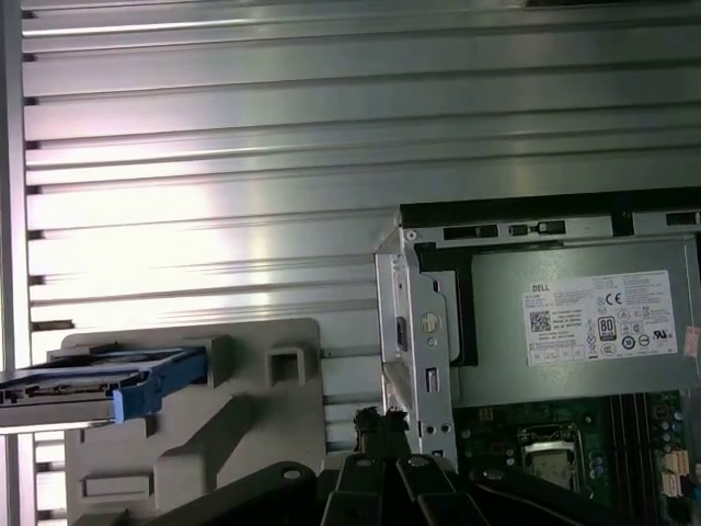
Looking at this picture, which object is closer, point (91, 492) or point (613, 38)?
point (91, 492)

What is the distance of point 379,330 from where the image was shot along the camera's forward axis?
373 mm

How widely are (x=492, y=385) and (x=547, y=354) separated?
0.105ft

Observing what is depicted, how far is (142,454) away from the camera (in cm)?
35.5

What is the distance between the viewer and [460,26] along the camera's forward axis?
389 mm

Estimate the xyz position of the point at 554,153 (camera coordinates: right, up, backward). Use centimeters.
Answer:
(18.2, 10.2, -38.4)

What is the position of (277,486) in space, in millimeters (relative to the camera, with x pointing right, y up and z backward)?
(-17, -51, -100)

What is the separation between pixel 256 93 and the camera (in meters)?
0.383

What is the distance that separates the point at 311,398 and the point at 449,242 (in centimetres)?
21.2

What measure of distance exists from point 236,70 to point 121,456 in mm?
345

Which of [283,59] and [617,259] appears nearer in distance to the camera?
[617,259]

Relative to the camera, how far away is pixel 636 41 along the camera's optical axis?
390 millimetres

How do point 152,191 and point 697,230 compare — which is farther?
point 152,191

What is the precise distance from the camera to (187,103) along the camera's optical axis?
0.382 meters

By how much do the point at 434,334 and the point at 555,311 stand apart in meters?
0.068

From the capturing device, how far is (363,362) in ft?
1.219

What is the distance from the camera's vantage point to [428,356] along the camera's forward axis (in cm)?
20.2

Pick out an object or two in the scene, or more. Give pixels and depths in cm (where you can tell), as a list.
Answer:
- grey fixture plate (242,439)
- power supply (581,330): 21.8 cm
- disk (104,384): 21.8 cm
